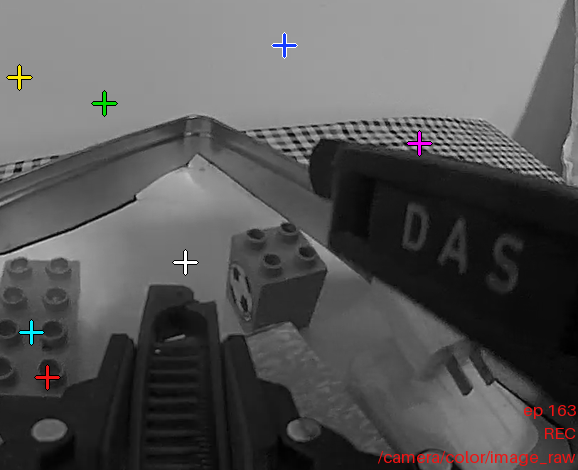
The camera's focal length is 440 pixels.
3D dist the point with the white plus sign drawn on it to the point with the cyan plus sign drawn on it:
10.7 centimetres
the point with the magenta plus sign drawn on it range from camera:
41.2 centimetres
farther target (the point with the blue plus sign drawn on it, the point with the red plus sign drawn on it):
the point with the blue plus sign drawn on it
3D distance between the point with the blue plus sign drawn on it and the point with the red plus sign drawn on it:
31.6 centimetres
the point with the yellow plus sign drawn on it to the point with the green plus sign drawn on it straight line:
7.1 centimetres
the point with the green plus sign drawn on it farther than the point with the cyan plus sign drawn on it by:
17.5 centimetres
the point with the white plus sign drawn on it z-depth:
23.0 centimetres
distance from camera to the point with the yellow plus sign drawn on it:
25.9 centimetres
